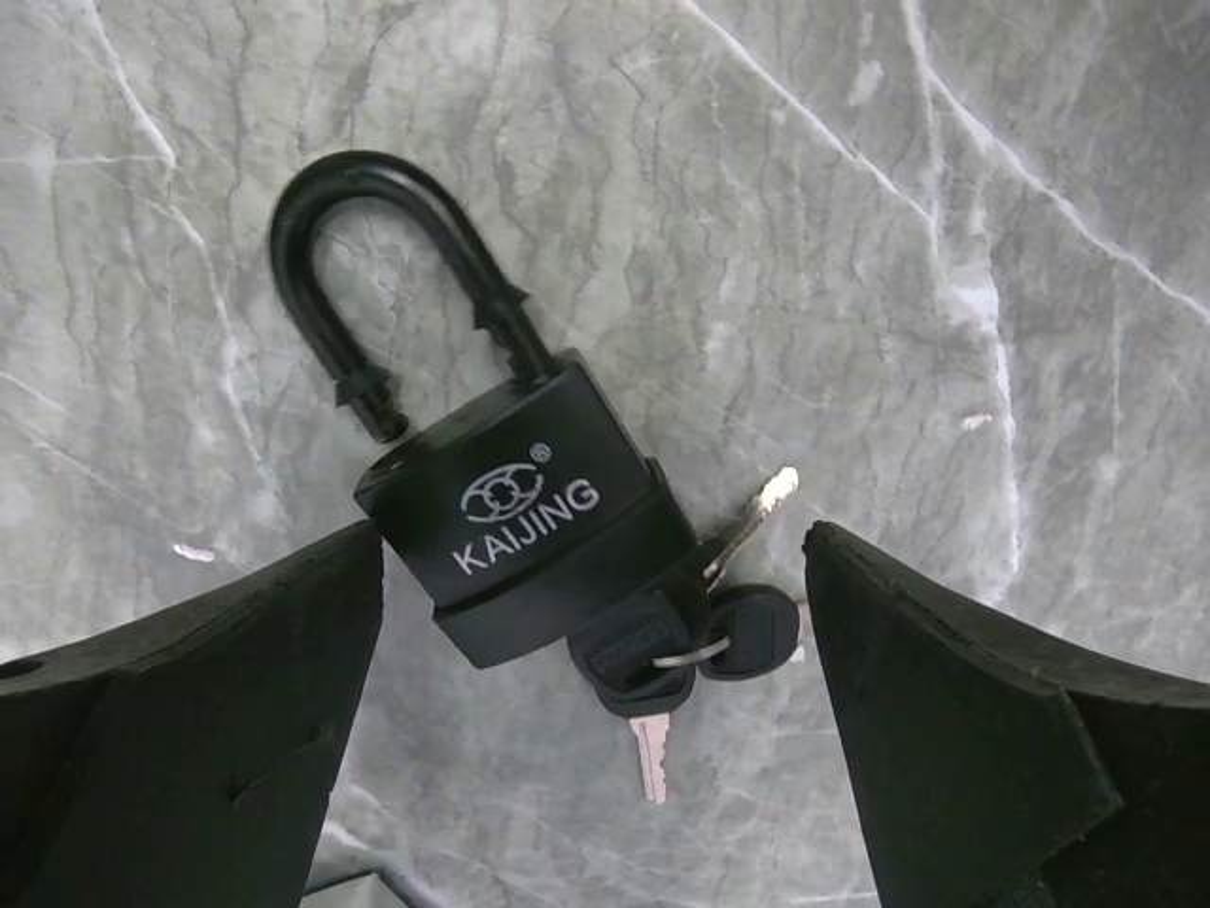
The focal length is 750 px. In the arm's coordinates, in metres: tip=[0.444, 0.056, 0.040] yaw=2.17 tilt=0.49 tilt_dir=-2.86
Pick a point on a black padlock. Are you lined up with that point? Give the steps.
Black padlock: at (526, 511)
Going straight down, the gripper lands at: (592, 542)
Offset right in the image ~ -0.013 m
Offset up in the image ~ 0.008 m
Image right, in the arm's axes = (cos(yaw), sin(yaw)) = (cos(2.17), sin(2.17)) = (-0.564, 0.826)
Image up, in the arm's axes = (-sin(yaw), cos(yaw)) = (-0.826, -0.564)
Move = offset right * image right + offset up * image up = -0.013 * (-0.564, 0.826) + 0.008 * (-0.826, -0.564) = (0.001, -0.015) m
Target = tip + move = (0.444, 0.056) + (0.001, -0.015) = (0.445, 0.041) m
Length of the move = sqrt(0.001**2 + (-0.015)**2) = 0.015 m
Lined up (within 0.02 m)? 0.015 < 0.02, so yes
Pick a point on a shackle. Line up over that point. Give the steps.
Shackle: at (337, 178)
Going straight down, the gripper lands at: (592, 542)
Offset right in the image ~ -0.043 m
Offset up in the image ~ 0.068 m
Image right, in the arm's axes = (cos(yaw), sin(yaw)) = (cos(2.17), sin(2.17)) = (-0.564, 0.826)
Image up, in the arm's axes = (-sin(yaw), cos(yaw)) = (-0.826, -0.564)
Move = offset right * image right + offset up * image up = -0.043 * (-0.564, 0.826) + 0.068 * (-0.826, -0.564) = (-0.032, -0.074) m
Target = tip + move = (0.444, 0.056) + (-0.032, -0.074) = (0.412, -0.018) m
Length of the move = sqrt((-0.032)**2 + (-0.074)**2) = 0.081 m
Already lined up (within 0.02 m)? 0.081 >= 0.02, so no
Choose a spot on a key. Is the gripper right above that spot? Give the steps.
Key: at (759, 615)
Going straight down, the gripper lands at: (592, 542)
Offset right in the image ~ 0.045 m
Offset up in the image ~ -0.038 m
Image right, in the arm's axes = (cos(yaw), sin(yaw)) = (cos(2.17), sin(2.17)) = (-0.564, 0.826)
Image up, in the arm's axes = (-sin(yaw), cos(yaw)) = (-0.826, -0.564)
Move = offset right * image right + offset up * image up = 0.045 * (-0.564, 0.826) + (-0.038) * (-0.826, -0.564) = (0.006, 0.059) m
Target = tip + move = (0.444, 0.056) + (0.006, 0.059) = (0.450, 0.115) m
Length of the move = sqrt(0.006**2 + 0.059**2) = 0.059 m
Lined up (within 0.02 m)? 0.059 >= 0.02, so no
